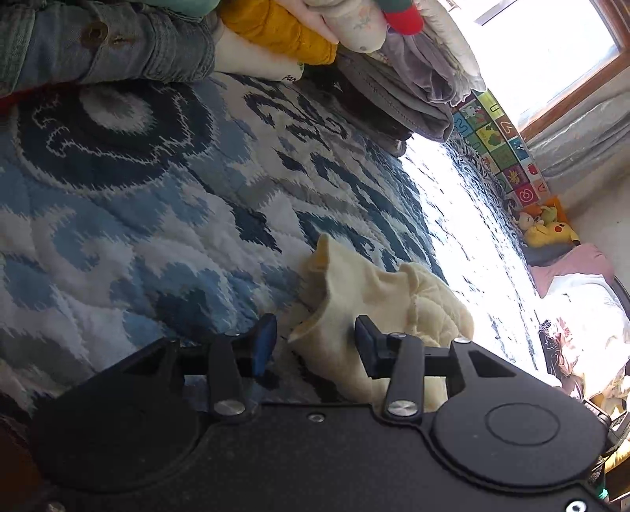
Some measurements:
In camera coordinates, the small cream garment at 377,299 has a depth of 182 millimetres.
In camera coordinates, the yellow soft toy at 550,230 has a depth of 1507 millimetres.
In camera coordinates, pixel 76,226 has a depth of 101 millimetres.
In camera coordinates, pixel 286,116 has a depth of 276 millimetres.
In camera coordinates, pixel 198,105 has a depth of 192 millimetres.
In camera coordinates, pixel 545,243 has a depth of 1482 millimetres.
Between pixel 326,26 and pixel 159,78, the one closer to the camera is pixel 159,78.
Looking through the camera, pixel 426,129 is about 412 millimetres away.
